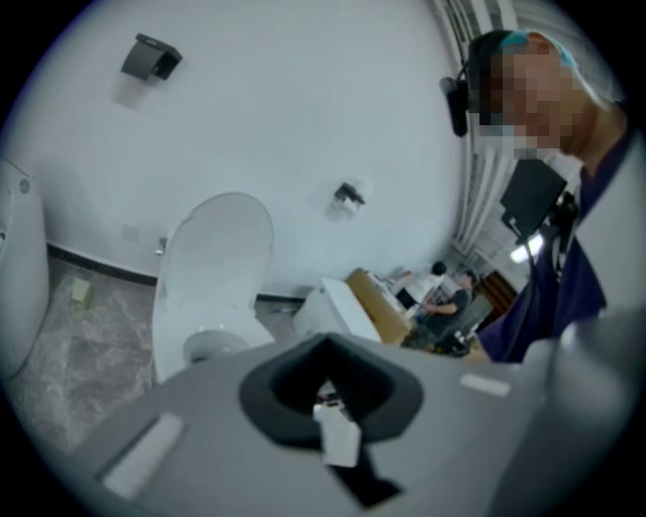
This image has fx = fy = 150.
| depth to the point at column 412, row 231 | 166.3cm |
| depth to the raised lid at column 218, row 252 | 42.6cm |
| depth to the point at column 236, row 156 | 50.3cm |
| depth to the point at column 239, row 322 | 50.6cm |
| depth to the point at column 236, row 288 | 52.5cm |
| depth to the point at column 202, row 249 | 38.8cm |
